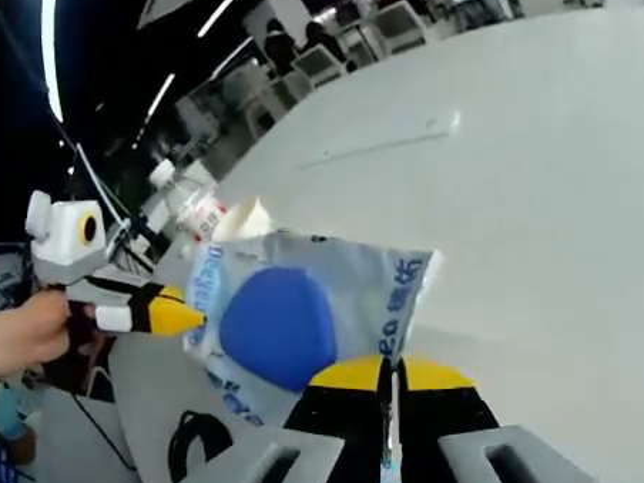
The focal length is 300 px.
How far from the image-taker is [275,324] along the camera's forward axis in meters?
0.18

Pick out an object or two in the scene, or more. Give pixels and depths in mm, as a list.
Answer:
- table [626,161]: 144 mm

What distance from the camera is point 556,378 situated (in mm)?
111

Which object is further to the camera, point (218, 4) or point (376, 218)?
point (218, 4)

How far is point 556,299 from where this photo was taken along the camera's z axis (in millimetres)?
138

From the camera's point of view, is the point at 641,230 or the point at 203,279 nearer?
the point at 641,230

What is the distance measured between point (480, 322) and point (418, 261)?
0.07 meters

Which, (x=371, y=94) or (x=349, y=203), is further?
(x=371, y=94)

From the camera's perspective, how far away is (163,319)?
217 mm

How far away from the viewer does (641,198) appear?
12.1 centimetres

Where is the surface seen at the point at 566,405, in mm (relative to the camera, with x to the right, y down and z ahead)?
(117, 89, 98)

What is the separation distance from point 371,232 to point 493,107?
0.23 metres

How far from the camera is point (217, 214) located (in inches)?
13.69

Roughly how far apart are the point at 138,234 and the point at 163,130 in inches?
188.16

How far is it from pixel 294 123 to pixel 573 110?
2.484 ft

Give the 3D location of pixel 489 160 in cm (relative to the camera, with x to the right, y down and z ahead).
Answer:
(16.1, -7.9, 25.3)

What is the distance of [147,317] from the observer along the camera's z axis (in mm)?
212

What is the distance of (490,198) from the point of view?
22.2cm
